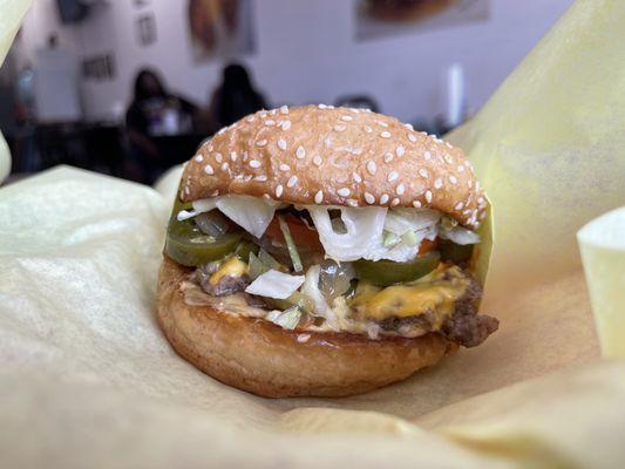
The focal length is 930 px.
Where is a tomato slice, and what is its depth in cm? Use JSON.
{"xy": [296, 232], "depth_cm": 33.1}
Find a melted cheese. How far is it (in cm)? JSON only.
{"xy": [413, 297], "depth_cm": 32.2}
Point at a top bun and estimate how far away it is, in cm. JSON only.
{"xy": [335, 163], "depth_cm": 30.8}
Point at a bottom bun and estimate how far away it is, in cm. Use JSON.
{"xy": [284, 352], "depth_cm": 31.3}
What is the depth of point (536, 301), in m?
0.349
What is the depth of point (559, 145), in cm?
34.5
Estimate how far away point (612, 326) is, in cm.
25.0
